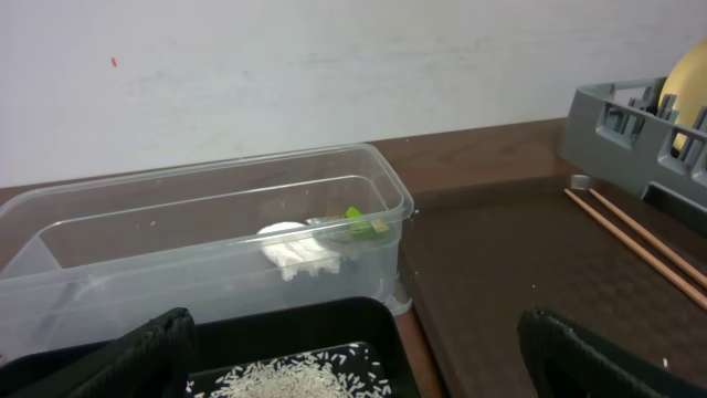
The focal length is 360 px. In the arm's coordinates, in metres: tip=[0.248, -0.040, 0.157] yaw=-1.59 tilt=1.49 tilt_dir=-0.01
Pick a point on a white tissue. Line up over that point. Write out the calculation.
White tissue: at (303, 254)
Where the gripper would land: below the picture
Offset right in the picture ~ -0.041 m
Offset up in the picture ~ 0.138 m
Picture right, in the arm's axes = (cos(yaw), sin(yaw)) = (cos(-1.59), sin(-1.59)) = (-0.019, -1.000)
Picture up, in the arm's axes = (-sin(yaw), cos(yaw)) = (1.000, -0.019)
Move = offset right * picture right + offset up * picture up = -0.041 * (-0.019, -1.000) + 0.138 * (1.000, -0.019) = (0.139, 0.038) m
New position = tip + move = (0.248, -0.040) + (0.139, 0.038) = (0.387, -0.002) m
Length of the move = sqrt(0.139**2 + 0.038**2) = 0.144 m
Lined up before moving (within 0.02 m)? 0.144 >= 0.02, so no
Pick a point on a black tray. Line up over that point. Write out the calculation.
Black tray: at (315, 330)
Where the gripper would land: below the picture
Offset right in the picture ~ -0.034 m
Offset up in the picture ~ 0.116 m
Picture right, in the arm's axes = (cos(yaw), sin(yaw)) = (cos(-1.59), sin(-1.59)) = (-0.019, -1.000)
Picture up, in the arm's axes = (-sin(yaw), cos(yaw)) = (1.000, -0.019)
Move = offset right * picture right + offset up * picture up = -0.034 * (-0.019, -1.000) + 0.116 * (1.000, -0.019) = (0.117, 0.032) m
New position = tip + move = (0.248, -0.040) + (0.117, 0.032) = (0.365, -0.008) m
Length of the move = sqrt(0.117**2 + 0.032**2) = 0.121 m
Lined up before moving (within 0.02 m)? 0.121 >= 0.02, so no
